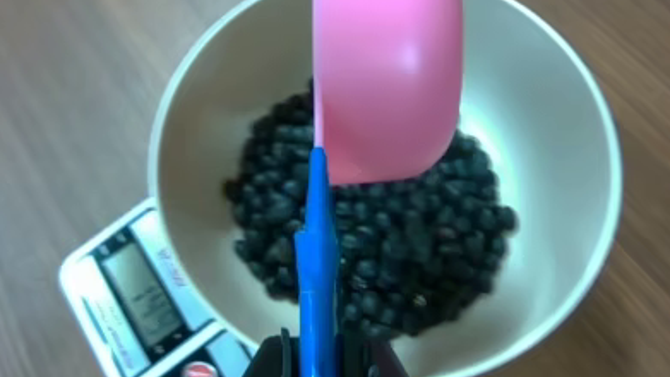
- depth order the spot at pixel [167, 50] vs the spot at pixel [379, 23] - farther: The spot at pixel [167, 50].
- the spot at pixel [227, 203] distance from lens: 25.0 centimeters.
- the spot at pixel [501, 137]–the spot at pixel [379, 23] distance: 15.2 centimeters.
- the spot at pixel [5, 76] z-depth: 34.4 centimeters.
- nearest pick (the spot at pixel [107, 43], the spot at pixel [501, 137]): The spot at pixel [501, 137].
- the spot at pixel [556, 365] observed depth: 26.8 centimeters.
